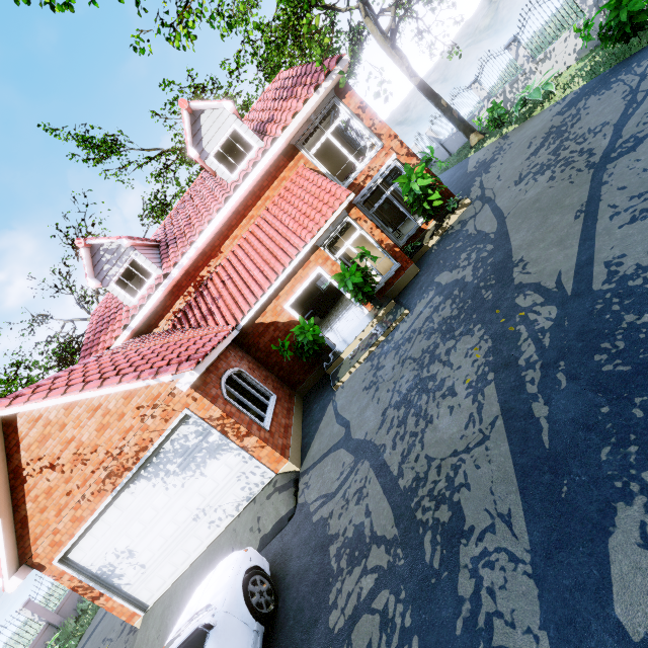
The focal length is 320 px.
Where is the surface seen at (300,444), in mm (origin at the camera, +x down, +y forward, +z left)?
(3142, 8414, 618)

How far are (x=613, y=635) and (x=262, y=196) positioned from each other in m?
12.5

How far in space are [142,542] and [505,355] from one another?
903 cm

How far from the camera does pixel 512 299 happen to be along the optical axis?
544cm

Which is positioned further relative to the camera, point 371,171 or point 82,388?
point 371,171

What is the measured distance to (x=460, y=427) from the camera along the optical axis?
14.4 feet

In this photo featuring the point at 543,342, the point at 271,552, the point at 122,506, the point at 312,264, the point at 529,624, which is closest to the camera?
the point at 529,624

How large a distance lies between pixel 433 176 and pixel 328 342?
6.68m

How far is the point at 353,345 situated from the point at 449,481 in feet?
20.4

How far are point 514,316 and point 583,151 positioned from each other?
5.00 meters

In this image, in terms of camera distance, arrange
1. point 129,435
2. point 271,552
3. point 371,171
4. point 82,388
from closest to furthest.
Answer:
point 271,552
point 82,388
point 129,435
point 371,171

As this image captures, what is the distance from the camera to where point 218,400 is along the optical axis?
289 inches

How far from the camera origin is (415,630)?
3.05m

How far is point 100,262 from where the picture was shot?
12062 millimetres

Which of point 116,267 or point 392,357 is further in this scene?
point 116,267

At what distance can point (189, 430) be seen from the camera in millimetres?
7273

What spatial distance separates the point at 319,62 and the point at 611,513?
25.4ft

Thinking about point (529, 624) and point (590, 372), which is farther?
point (590, 372)

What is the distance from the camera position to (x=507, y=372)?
14.4 feet

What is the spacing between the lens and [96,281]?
39.3 feet

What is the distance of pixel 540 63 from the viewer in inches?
539

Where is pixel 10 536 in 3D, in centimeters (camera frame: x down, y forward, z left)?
(480, 733, 709)

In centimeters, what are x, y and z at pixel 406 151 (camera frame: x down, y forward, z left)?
(-628, 1179, -300)
